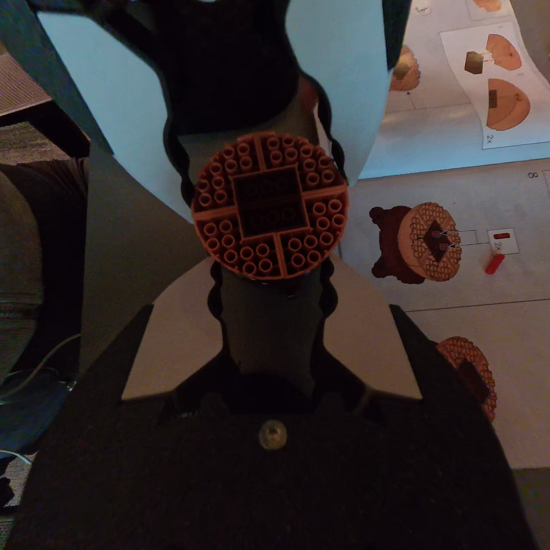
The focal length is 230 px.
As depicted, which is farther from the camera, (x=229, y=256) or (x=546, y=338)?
(x=546, y=338)

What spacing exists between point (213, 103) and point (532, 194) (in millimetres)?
246

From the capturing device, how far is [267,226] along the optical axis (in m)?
0.117

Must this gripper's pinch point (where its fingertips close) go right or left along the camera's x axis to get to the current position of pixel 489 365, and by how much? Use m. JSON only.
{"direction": "right", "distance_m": 0.139}

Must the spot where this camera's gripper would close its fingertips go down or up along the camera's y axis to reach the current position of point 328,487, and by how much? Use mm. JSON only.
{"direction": "down", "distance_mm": 49}

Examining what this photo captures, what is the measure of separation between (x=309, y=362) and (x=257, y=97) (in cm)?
20.6

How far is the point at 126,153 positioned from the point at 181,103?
0.126 metres

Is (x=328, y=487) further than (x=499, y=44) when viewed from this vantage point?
No

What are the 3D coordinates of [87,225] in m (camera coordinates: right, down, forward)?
(-0.150, -0.040, 0.185)

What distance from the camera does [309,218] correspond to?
12.1cm

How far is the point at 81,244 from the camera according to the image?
0.254m

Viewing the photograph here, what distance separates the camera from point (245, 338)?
0.531 feet

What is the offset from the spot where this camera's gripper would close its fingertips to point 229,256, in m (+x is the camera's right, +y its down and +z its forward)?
(-0.022, 0.001, -0.026)

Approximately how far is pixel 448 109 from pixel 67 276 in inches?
14.19

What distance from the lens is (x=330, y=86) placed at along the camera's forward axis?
81 mm

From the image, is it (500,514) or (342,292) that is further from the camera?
(342,292)

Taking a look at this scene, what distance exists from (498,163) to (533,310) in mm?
107

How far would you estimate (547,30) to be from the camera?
18.7 centimetres

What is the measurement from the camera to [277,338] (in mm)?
161

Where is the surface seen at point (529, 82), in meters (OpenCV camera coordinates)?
(0.193, -0.146, 0.175)

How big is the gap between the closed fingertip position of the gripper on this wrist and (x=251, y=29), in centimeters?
19.4

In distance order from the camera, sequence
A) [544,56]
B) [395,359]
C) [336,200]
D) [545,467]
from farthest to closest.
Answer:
[544,56] → [545,467] → [336,200] → [395,359]

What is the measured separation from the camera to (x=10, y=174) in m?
0.256

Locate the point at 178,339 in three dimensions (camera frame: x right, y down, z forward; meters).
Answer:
(-0.031, 0.021, 0.075)

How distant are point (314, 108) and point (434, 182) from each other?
0.111 meters

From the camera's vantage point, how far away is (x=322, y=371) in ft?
0.235

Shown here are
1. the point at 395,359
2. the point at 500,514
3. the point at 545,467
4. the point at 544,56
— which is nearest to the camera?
the point at 500,514
